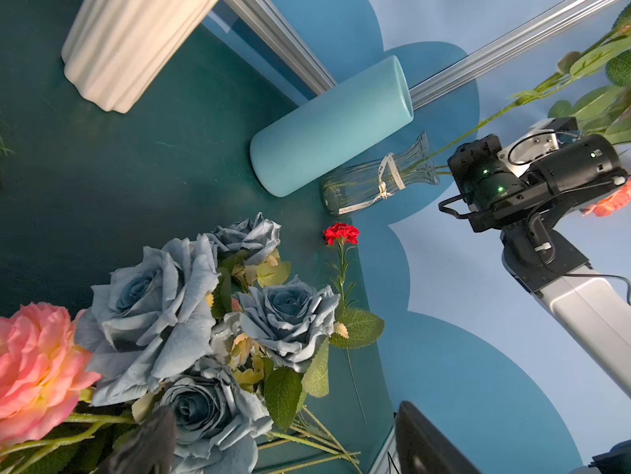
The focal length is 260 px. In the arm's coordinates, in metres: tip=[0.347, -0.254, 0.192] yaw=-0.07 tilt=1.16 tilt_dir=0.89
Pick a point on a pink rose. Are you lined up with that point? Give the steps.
Pink rose: at (18, 379)
Spot straight below the gripper: (97, 389)
Offset right in the picture ~ -0.055 m
Offset up in the picture ~ 0.009 m
Picture right, in the arm's axes = (cos(yaw), sin(yaw)) = (cos(-0.07), sin(-0.07)) = (0.998, -0.070)
Picture up, in the arm's axes = (-sin(yaw), cos(yaw)) = (0.070, 0.998)
Move = offset right * picture right + offset up * picture up = -0.055 * (0.998, -0.070) + 0.009 * (0.070, 0.998) = (-0.054, 0.013) m
Target = tip + move = (0.347, -0.254) + (-0.054, 0.013) = (0.293, -0.241) m
Distance to move = sqrt((-0.054)**2 + 0.013**2) = 0.056 m
Lined up (within 0.02 m)? 0.056 >= 0.02, so no
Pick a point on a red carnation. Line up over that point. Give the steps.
Red carnation: at (339, 231)
Spot straight below the gripper: (97, 389)
Offset right in the picture ~ 0.337 m
Offset up in the picture ~ 0.240 m
Picture right, in the arm's axes = (cos(yaw), sin(yaw)) = (cos(-0.07), sin(-0.07)) = (0.998, -0.070)
Picture up, in the arm's axes = (-sin(yaw), cos(yaw)) = (0.070, 0.998)
Move = offset right * picture right + offset up * picture up = 0.337 * (0.998, -0.070) + 0.240 * (0.070, 0.998) = (0.353, 0.216) m
Target = tip + move = (0.347, -0.254) + (0.353, 0.216) = (0.700, -0.038) m
Distance to move = sqrt(0.353**2 + 0.216**2) = 0.414 m
Lined up before moving (within 0.02 m)? 0.414 >= 0.02, so no
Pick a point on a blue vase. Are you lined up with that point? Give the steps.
Blue vase: at (347, 119)
Spot straight below the gripper: (97, 389)
Offset right in the picture ~ 0.142 m
Offset up in the picture ~ 0.264 m
Picture right, in the arm's axes = (cos(yaw), sin(yaw)) = (cos(-0.07), sin(-0.07)) = (0.998, -0.070)
Picture up, in the arm's axes = (-sin(yaw), cos(yaw)) = (0.070, 0.998)
Move = offset right * picture right + offset up * picture up = 0.142 * (0.998, -0.070) + 0.264 * (0.070, 0.998) = (0.160, 0.254) m
Target = tip + move = (0.347, -0.254) + (0.160, 0.254) = (0.507, 0.000) m
Distance to move = sqrt(0.160**2 + 0.254**2) = 0.300 m
Lined up (within 0.02 m)? 0.300 >= 0.02, so no
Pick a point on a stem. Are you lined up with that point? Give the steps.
Stem: at (347, 453)
Spot straight below the gripper: (97, 389)
Offset right in the picture ~ 0.384 m
Offset up in the picture ~ -0.106 m
Picture right, in the arm's axes = (cos(yaw), sin(yaw)) = (cos(-0.07), sin(-0.07)) = (0.998, -0.070)
Picture up, in the arm's axes = (-sin(yaw), cos(yaw)) = (0.070, 0.998)
Move = offset right * picture right + offset up * picture up = 0.384 * (0.998, -0.070) + (-0.106) * (0.070, 0.998) = (0.376, -0.133) m
Target = tip + move = (0.347, -0.254) + (0.376, -0.133) = (0.723, -0.387) m
Distance to move = sqrt(0.376**2 + (-0.133)**2) = 0.399 m
Lined up (within 0.02 m)? 0.399 >= 0.02, so no
